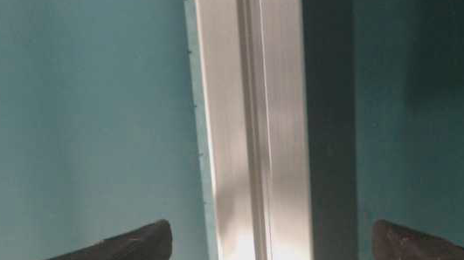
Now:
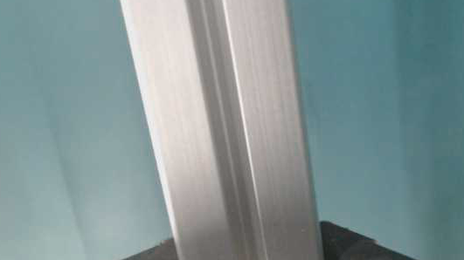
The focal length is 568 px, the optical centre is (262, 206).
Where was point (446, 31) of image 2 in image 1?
out of view
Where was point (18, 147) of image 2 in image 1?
out of view
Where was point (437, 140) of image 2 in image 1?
out of view
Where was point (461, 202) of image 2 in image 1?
out of view
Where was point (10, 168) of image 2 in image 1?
out of view
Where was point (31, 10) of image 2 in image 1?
out of view
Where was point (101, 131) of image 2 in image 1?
out of view
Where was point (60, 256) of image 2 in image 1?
out of view
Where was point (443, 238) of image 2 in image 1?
out of view
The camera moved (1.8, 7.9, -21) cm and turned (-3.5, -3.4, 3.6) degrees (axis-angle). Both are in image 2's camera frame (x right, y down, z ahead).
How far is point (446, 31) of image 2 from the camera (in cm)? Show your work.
Same point in image 1: out of view, so can't triangulate
Depth ≈ 40.9 cm
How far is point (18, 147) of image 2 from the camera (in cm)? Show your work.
Same point in image 1: out of view, so can't triangulate
Depth ≈ 44.3 cm
